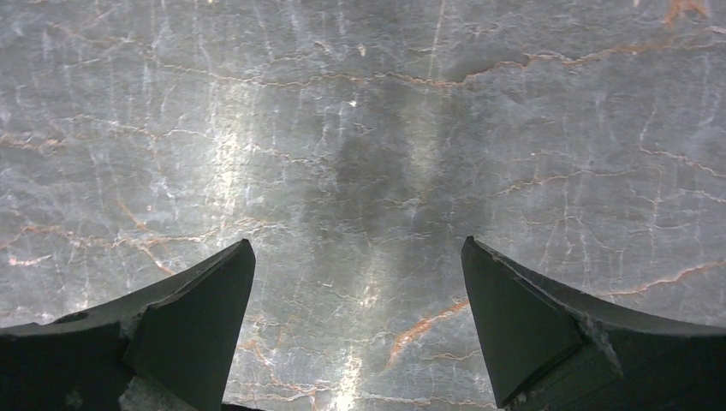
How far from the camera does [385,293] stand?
0.205 meters

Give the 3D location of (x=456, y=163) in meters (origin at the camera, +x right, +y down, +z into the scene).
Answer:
(0.048, -0.021, 0.184)

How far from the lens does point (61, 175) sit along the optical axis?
19.0 cm

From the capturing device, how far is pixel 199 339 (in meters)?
0.099

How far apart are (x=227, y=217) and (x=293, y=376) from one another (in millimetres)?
104

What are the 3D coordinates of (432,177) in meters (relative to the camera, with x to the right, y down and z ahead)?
(0.036, -0.015, 0.186)

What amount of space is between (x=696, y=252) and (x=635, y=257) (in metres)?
0.031

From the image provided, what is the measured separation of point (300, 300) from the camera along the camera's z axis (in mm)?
207

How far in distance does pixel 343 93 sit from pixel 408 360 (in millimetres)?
154

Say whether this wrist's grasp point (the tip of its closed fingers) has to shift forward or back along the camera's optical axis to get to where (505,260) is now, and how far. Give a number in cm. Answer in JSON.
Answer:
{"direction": "back", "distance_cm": 3.3}

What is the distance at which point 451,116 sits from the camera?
0.584 ft

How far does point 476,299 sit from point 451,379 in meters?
0.113

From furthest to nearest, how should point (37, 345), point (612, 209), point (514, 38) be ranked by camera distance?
point (612, 209) > point (514, 38) > point (37, 345)

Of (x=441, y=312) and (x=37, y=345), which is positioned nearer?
(x=37, y=345)

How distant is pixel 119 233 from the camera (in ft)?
0.652

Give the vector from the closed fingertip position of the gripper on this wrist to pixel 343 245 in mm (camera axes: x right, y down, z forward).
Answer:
(-8, 4, 48)

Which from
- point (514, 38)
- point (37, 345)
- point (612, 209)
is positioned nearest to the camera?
point (37, 345)

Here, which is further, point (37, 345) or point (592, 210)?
point (592, 210)

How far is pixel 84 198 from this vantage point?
194 millimetres

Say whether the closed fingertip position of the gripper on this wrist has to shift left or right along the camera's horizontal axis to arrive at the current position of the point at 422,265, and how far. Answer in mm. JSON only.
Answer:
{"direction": "right", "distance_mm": 35}

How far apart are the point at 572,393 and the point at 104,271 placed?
0.748ft

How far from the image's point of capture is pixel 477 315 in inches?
5.23

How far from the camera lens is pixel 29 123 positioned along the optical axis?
0.183 metres

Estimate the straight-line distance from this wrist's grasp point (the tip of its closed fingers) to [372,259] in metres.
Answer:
0.052

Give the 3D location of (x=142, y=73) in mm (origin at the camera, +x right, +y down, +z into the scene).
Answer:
(-105, -64, 175)

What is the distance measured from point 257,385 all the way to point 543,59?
0.237m

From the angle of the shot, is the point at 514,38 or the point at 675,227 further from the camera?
the point at 675,227
